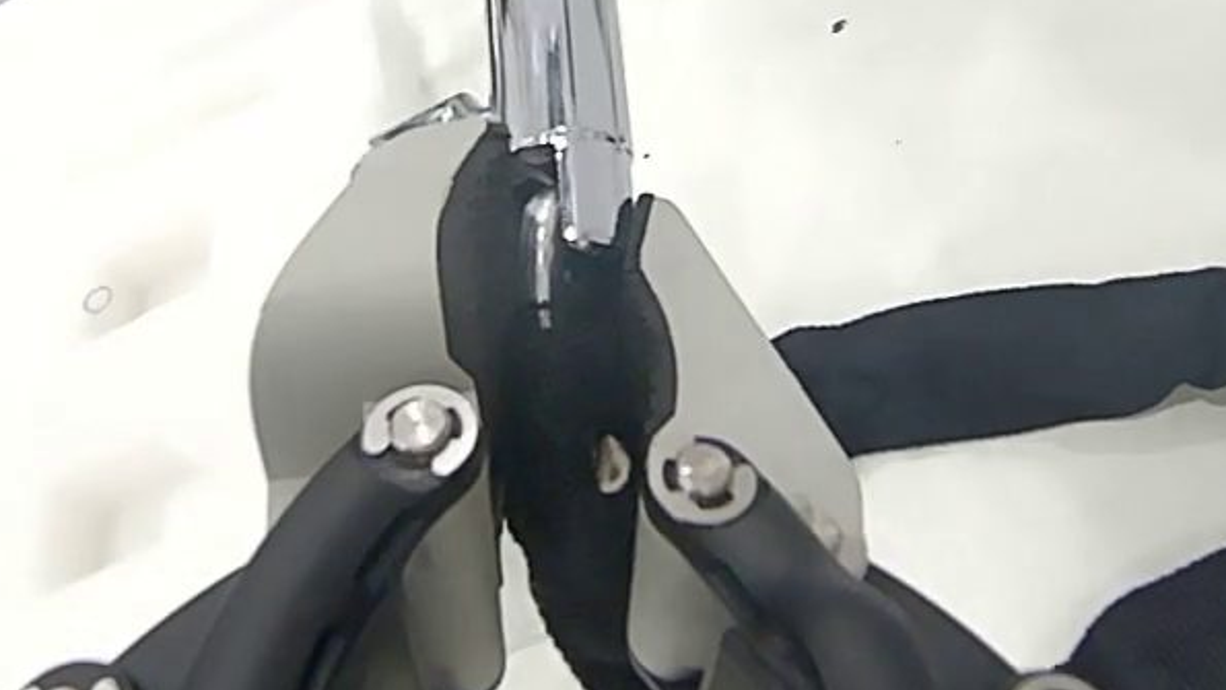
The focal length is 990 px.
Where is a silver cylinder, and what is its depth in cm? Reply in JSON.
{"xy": [557, 79], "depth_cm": 12.4}
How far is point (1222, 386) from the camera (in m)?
0.207
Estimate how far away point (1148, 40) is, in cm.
28.7
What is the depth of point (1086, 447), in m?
0.216
